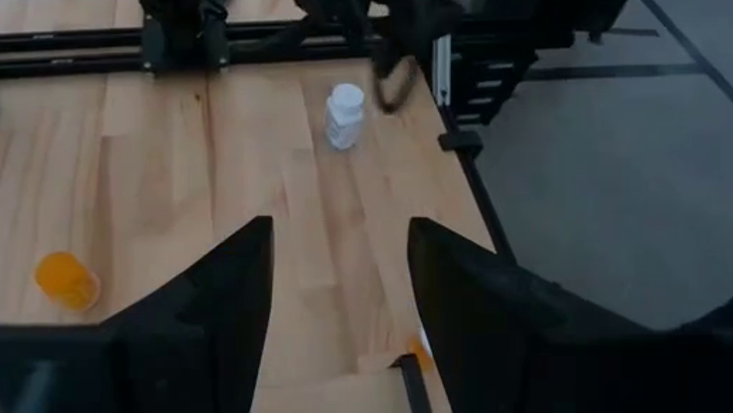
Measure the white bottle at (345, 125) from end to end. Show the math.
Actual size ≈ 8.7 cm
Endpoints: (345, 84), (345, 148)
Size in pixels = 148 − 84 = 64 px
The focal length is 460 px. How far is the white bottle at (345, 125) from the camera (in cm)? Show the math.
Depth = focal length × actual size ÷ size in pixels = 460 × 8.7 ÷ 64 = 62.5 cm
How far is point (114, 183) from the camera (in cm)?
57.3
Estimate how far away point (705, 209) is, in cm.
174.1
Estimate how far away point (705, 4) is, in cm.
255.2
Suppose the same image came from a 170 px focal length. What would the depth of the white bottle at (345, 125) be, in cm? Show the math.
Depth = focal length × actual size ÷ size in pixels = 170 × 8.7 ÷ 64 = 23.1 cm
